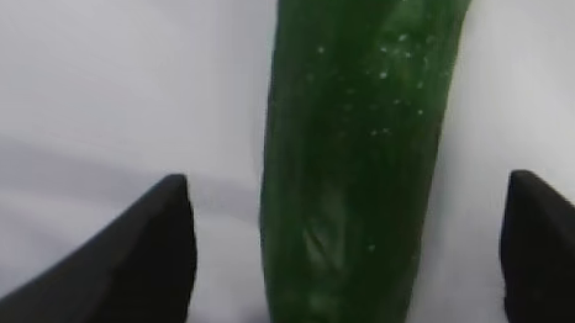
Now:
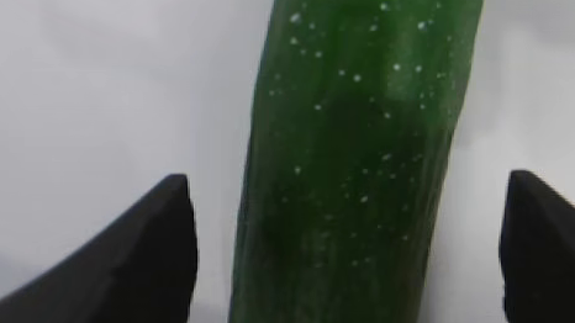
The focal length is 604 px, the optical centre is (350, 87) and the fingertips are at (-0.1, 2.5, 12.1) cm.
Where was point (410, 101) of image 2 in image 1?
out of view
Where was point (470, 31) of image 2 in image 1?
out of view
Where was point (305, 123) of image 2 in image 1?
[327, 7]
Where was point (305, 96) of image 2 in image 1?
out of view
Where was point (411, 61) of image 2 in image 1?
out of view
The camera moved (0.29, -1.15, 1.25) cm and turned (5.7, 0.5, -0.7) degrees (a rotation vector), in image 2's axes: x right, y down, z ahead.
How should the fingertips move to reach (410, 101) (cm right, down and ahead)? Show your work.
Same point in image 1: out of view, so can't triangulate
Depth ~ 11.8 cm
Right of the camera = (x - centre x) * depth / focal length = (410 - 350) * 11.8 / 604 = 1.2 cm
Down from the camera = (y - centre y) * depth / focal length = (101 - 87) * 11.8 / 604 = 0.3 cm
From the fingertips = (right, down, depth) - fingertips = (1.2, 0.3, 11.8) - (-0.1, 2.5, 12.1) = (1.3, -2.2, -0.3) cm
Is that point where the fingertips would close? no
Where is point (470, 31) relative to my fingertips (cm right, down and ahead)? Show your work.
Same point in image 1: out of view, so can't triangulate
Depth ~ 12.6 cm
Right of the camera = (x - centre x) * depth / focal length = (470 - 350) * 12.6 / 604 = 2.5 cm
Down from the camera = (y - centre y) * depth / focal length = (31 - 87) * 12.6 / 604 = -1.2 cm
From the fingertips = (right, down, depth) - fingertips = (2.5, -1.2, 12.6) - (-0.1, 2.5, 12.1) = (2.6, -3.7, 0.5) cm
Is that point where the fingertips would close? no
